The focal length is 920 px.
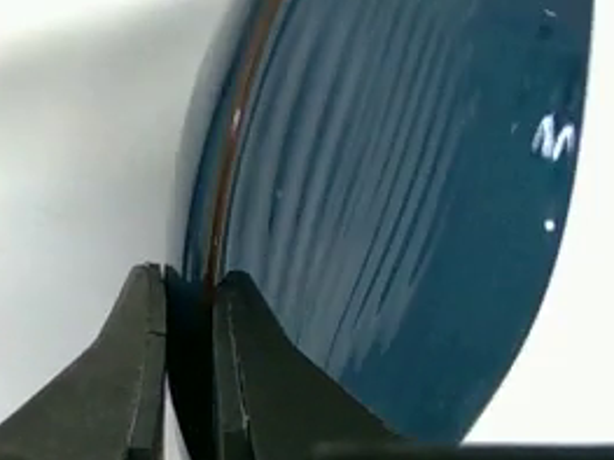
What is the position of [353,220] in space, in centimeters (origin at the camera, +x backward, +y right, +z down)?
(-18.6, 0.9, -0.2)

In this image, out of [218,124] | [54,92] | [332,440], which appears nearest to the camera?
[332,440]

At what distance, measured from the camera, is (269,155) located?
0.161 metres

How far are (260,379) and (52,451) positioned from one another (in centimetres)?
2.8

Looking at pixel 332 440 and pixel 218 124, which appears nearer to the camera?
pixel 332 440

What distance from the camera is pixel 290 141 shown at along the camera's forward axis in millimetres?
165

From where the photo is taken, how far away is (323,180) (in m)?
0.175

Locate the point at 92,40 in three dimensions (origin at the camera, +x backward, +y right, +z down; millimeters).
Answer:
(-253, -61, -54)

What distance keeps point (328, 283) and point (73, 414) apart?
0.101 metres

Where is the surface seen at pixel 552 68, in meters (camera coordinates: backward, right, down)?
(-0.227, 0.059, -0.039)

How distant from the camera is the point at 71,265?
0.268 metres

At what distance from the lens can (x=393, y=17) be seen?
0.593 feet

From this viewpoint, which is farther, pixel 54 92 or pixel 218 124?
pixel 54 92

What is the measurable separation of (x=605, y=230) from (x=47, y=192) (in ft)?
0.521

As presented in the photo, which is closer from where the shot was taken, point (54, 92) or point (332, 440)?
point (332, 440)

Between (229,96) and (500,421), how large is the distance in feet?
0.577

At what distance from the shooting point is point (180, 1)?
0.821ft

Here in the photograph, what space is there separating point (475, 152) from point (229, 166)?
91 mm

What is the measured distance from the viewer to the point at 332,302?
0.613ft

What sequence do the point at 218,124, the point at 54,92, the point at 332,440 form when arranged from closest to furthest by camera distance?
the point at 332,440 → the point at 218,124 → the point at 54,92

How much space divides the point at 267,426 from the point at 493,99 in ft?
0.469

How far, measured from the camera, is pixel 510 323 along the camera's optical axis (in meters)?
0.234

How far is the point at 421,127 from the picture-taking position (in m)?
0.195
